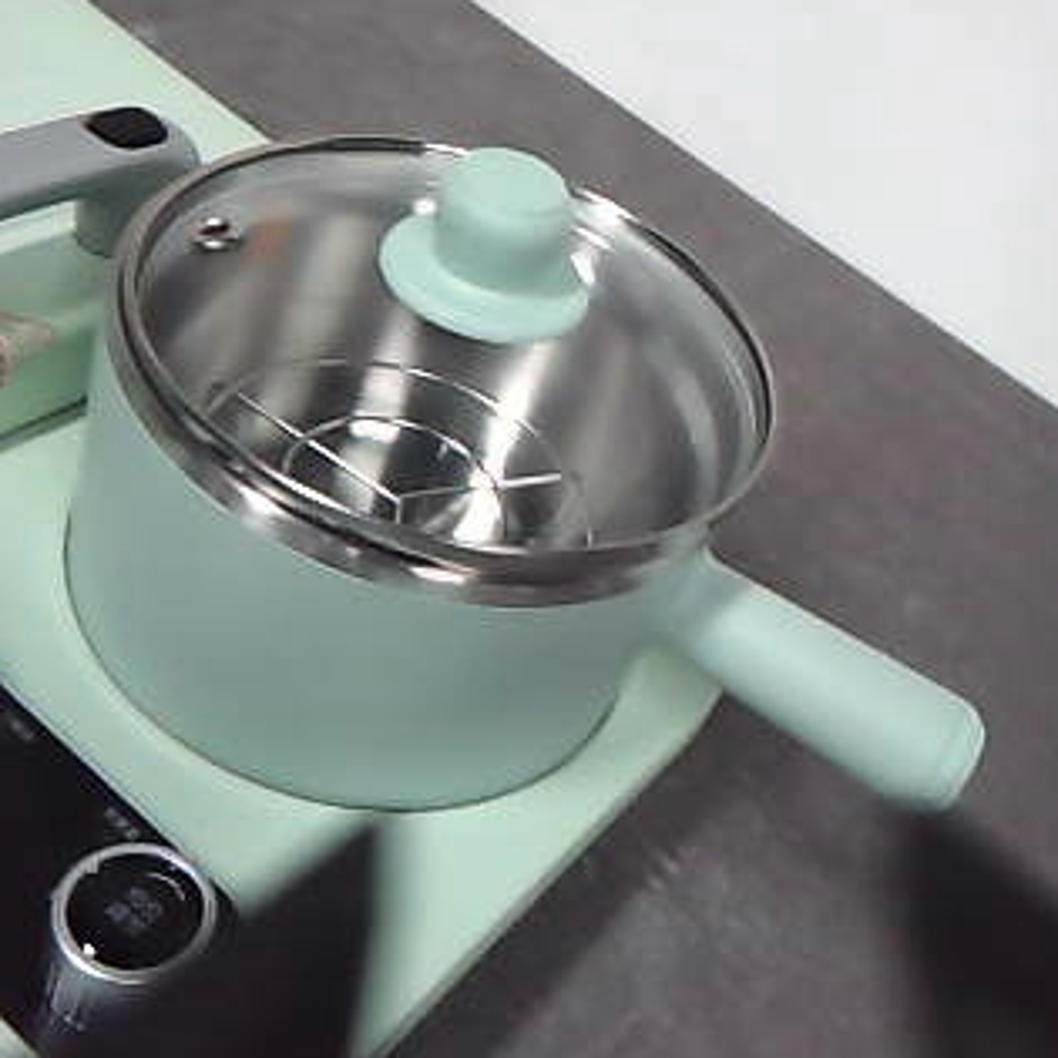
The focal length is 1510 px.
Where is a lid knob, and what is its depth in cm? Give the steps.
Location: (475, 263)
Edges: (380, 265), (573, 234)
Span in the image = √((573 − 380)² + (265 − 234)²) = 195 px
Physical span ≈ 4.5 cm
Distance from the camera = focal length × physical span / span in the image = 1510 × 4.5 / 195 = 34.8 cm
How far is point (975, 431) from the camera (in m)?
0.69
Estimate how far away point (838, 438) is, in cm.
64.7
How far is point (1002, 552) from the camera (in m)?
0.63
